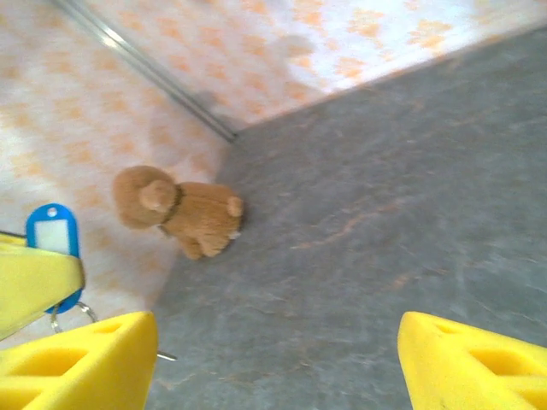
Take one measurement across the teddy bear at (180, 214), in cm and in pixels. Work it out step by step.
True span ~ 22.5 cm
Endpoints: (114, 197), (239, 230)
Span in pixels = sqrt((239 - 114)**2 + (230 - 197)**2) = 129 px
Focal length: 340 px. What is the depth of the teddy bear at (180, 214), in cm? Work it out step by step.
Depth = focal length * true span / span in pixels = 340 * 22.5 / 129 = 59.3 cm
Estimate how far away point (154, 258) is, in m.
0.804
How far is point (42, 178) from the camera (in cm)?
66.3
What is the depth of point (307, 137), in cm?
64.5
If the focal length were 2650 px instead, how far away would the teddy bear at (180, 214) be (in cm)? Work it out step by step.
Depth = focal length * true span / span in pixels = 2650 * 22.5 / 129 = 462.2 cm
